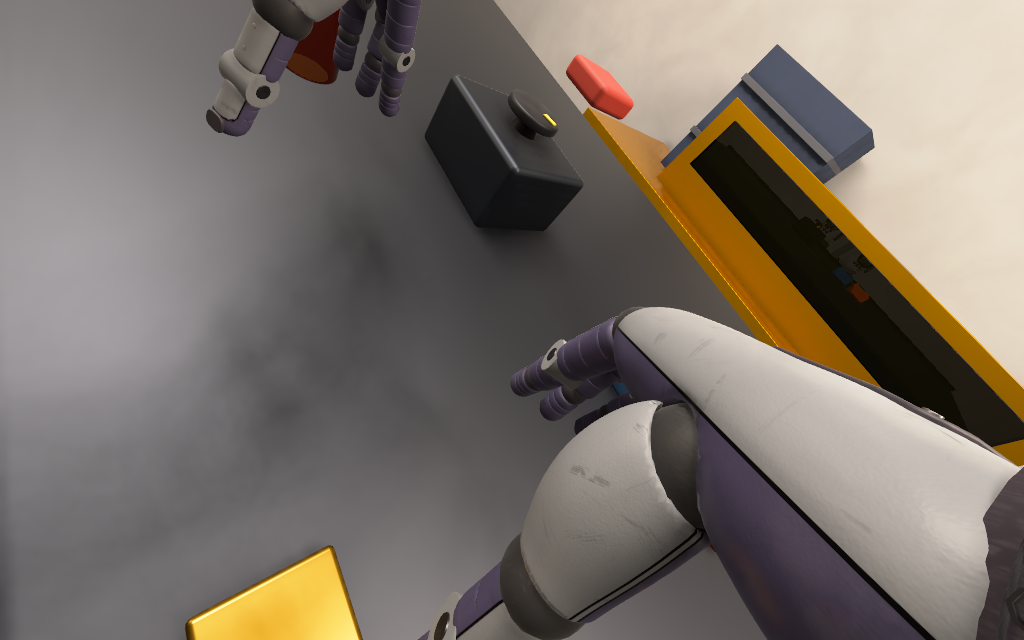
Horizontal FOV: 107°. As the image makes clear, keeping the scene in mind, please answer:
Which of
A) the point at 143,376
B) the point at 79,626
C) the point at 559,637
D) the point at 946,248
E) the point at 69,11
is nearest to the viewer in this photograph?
the point at 559,637

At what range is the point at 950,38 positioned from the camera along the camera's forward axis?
1.456 meters

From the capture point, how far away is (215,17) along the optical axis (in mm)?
395

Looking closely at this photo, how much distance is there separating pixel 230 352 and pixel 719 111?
2.028 meters

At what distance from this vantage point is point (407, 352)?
11.87 inches

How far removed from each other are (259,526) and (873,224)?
2.315 metres

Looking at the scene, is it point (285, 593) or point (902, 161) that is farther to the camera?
point (902, 161)

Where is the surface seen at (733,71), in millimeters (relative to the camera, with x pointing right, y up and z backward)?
(1133, 1271, -1953)

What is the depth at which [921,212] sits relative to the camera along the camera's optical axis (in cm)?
156.5

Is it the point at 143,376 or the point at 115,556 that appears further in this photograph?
the point at 143,376

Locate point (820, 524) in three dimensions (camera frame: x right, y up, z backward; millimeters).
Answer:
(38, -25, -47)

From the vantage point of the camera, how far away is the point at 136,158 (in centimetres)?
26.5

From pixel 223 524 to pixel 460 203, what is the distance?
371 millimetres

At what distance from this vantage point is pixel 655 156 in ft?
6.188

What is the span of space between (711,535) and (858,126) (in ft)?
6.345

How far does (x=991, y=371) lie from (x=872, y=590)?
167.4 cm

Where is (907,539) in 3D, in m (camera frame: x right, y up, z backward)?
(0.043, -0.024, -0.041)

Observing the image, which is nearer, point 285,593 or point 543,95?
point 285,593

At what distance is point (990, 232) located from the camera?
1.449 meters

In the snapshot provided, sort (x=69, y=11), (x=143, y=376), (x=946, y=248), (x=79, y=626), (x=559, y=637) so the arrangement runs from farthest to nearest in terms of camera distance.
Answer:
(x=946, y=248) → (x=69, y=11) → (x=143, y=376) → (x=79, y=626) → (x=559, y=637)

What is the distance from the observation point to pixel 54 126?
24.6 centimetres

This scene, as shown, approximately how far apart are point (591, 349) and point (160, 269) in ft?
0.870

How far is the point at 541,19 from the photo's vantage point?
8.888ft
